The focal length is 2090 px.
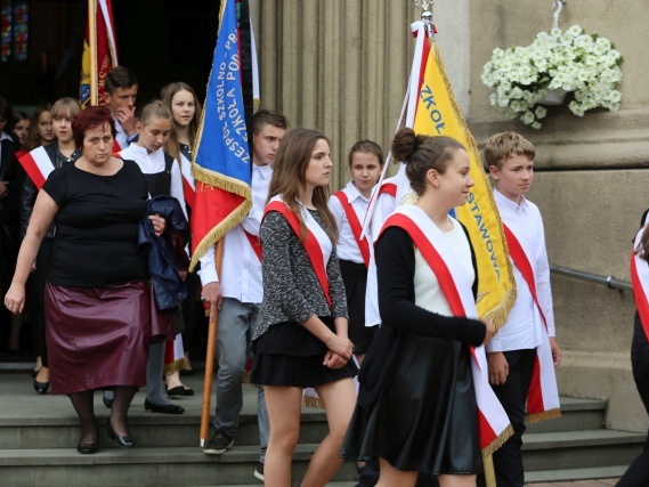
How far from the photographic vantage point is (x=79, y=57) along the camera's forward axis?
2187cm

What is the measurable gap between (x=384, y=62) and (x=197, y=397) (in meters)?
3.42

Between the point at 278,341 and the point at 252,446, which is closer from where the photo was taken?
the point at 278,341

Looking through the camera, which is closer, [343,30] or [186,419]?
[186,419]

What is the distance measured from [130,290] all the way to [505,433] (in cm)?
334

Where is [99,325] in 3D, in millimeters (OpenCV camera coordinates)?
(-1168, 427, 10875)

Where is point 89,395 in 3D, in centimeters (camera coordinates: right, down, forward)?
(-123, 79, 1093)

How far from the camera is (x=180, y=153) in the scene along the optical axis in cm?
1250

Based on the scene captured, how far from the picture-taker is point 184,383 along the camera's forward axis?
1375 centimetres

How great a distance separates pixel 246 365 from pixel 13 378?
11.8 feet

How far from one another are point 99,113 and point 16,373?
14.0 ft

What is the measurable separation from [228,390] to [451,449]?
323 centimetres

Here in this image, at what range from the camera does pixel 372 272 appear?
9.72m

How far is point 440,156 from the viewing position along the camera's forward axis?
8048mm

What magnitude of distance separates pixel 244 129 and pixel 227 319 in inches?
46.7

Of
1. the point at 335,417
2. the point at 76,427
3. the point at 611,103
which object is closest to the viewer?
the point at 335,417

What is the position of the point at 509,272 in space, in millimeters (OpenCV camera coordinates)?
(884, 136, 10024)

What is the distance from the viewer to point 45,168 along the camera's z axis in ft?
42.0

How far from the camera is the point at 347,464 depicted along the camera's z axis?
453 inches

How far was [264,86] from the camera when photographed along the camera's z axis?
1564 cm

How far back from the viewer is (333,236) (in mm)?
9653

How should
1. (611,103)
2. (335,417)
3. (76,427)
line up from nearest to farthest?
(335,417)
(76,427)
(611,103)
